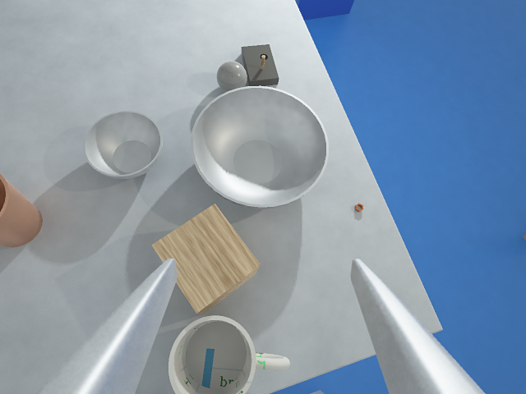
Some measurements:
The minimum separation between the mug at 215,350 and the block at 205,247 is 0.5 centimetres.
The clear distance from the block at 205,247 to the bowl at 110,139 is 9.3 centimetres.
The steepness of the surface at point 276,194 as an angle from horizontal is 38°.
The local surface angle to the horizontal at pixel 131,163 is 0°.
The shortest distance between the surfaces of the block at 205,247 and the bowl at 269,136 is 1.7 centimetres.
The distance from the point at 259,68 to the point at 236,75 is 5.6 centimetres.
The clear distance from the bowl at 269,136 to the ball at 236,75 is 3.0 centimetres.
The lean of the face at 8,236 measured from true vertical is 8°.
